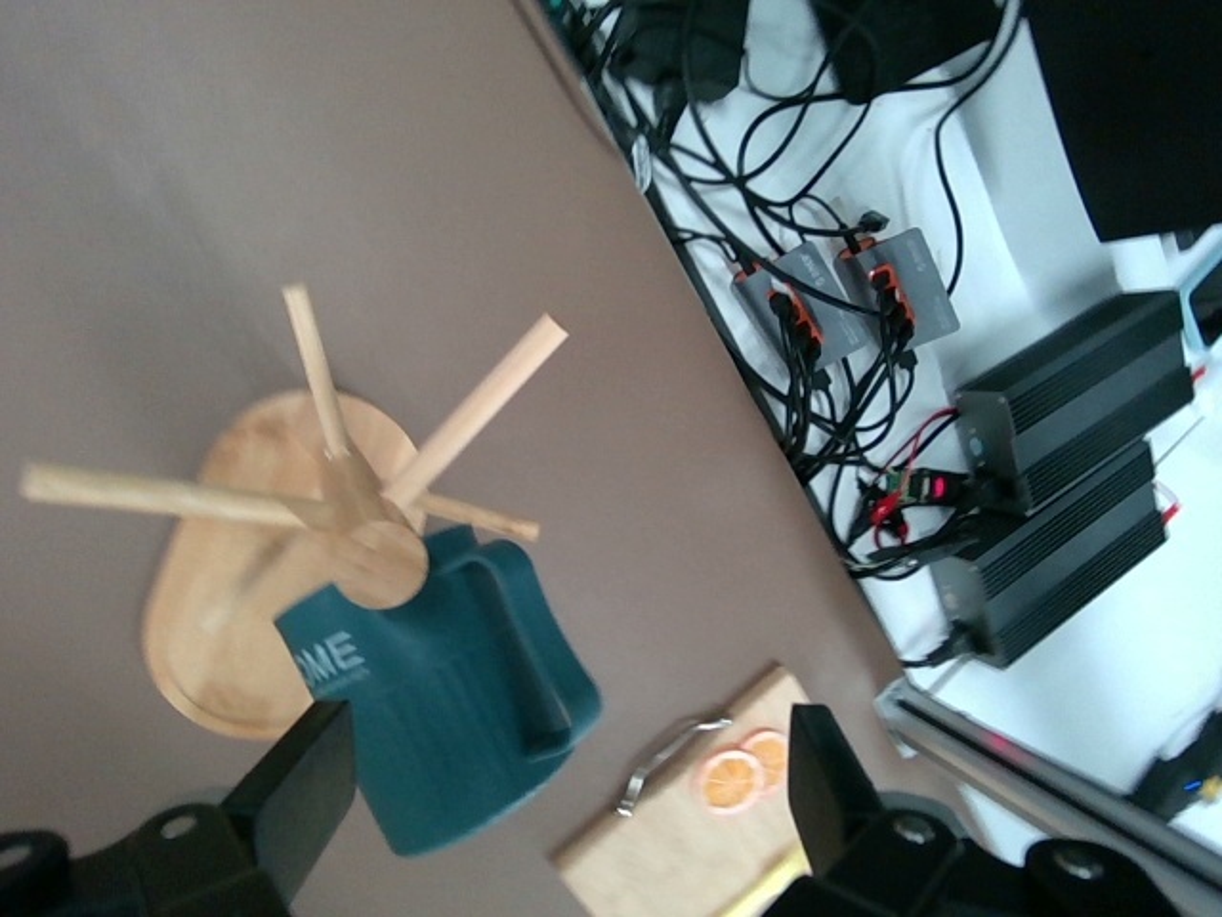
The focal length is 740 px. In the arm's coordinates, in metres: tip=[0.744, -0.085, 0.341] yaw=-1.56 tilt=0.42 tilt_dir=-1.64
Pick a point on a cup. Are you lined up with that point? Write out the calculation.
Cup: at (449, 696)
Going straight down, the gripper lands at: (499, 656)
Error right in the picture ≈ -0.016 m
Error up in the picture ≈ -0.008 m
Picture right, in the arm's axes = (cos(yaw), sin(yaw)) = (cos(-1.56), sin(-1.56)) = (0.011, -1.000)
Picture up, in the arm's axes = (-sin(yaw), cos(yaw)) = (1.000, 0.011)
Move = error right * picture right + error up * picture up = -0.016 * (0.011, -1.000) + (-0.008) * (1.000, 0.011) = (-0.008, 0.016) m
Goal = tip + move = (0.744, -0.085) + (-0.008, 0.016) = (0.736, -0.069) m
Distance to move = sqrt((-0.008)^2 + 0.016^2) = 0.018 m
Lined up (within 0.02 m)? 0.018 < 0.02, so yes
